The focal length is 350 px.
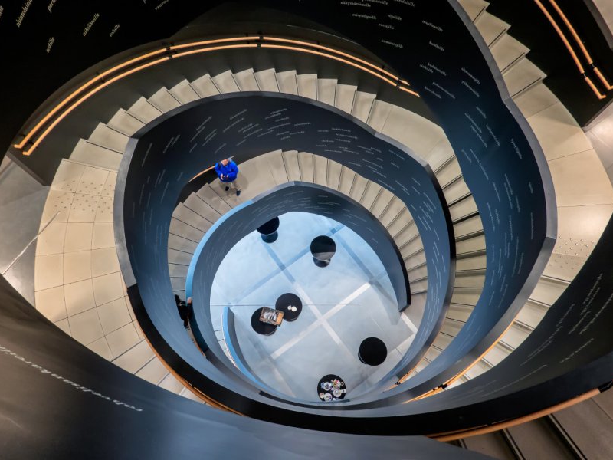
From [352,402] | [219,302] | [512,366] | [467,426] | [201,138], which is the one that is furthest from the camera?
[219,302]

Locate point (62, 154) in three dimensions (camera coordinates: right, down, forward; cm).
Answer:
(-399, -124, 555)

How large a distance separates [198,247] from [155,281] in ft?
6.82

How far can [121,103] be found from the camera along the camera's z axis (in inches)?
251

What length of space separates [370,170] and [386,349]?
5390mm

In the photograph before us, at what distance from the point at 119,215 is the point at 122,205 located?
0.51 feet

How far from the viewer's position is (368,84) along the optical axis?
26.6 ft

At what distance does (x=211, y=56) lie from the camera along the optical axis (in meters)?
7.46

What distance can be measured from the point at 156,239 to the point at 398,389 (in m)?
5.02

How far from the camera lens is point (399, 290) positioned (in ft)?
35.6

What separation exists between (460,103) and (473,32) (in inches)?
51.7

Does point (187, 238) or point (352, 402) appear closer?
point (352, 402)

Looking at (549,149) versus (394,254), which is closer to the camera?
(549,149)

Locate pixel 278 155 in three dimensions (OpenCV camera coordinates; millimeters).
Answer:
(-844, -2227, 10365)

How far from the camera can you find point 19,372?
5.14 feet

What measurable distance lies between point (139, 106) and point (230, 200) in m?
3.61

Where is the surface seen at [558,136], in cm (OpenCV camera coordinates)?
(347, -130, 495)

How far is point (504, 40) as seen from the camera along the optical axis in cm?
543

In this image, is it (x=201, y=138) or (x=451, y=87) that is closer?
(x=451, y=87)

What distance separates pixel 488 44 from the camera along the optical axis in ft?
17.9

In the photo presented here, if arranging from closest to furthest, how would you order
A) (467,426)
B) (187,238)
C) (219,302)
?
1. (467,426)
2. (187,238)
3. (219,302)

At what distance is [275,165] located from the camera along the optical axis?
10229mm

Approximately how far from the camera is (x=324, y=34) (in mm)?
7416
